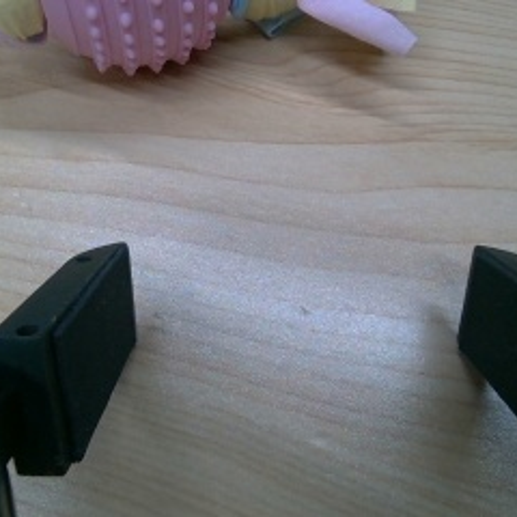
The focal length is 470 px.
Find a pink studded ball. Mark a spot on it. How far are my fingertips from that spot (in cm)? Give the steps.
Where the fingertips would meet: at (296, 285), depth: about 11.2 cm
Pink studded ball: at (128, 33), depth: about 11.4 cm
Forward = object depth - fingertip depth = 11.4 - 11.2 = 0.2 cm
Right of the fingertips: about -4.1 cm
Down from the fingertips: about -6.2 cm
Straight-line distance = sqrt(forward^2 + right^2 + down^2) = sqrt(0.2^2 + (-4.1)^2 + (-6.2)^2) = 7.4 cm
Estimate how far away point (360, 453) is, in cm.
9.1
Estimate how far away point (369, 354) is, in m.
0.10
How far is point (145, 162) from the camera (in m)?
0.12
